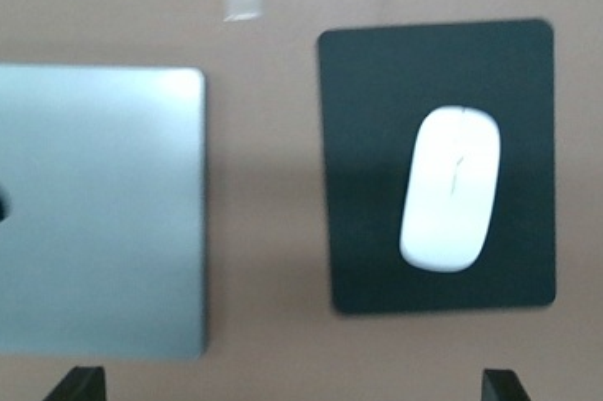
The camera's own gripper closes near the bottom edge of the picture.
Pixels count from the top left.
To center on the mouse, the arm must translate right.
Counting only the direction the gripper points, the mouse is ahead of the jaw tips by 0.29 meters.
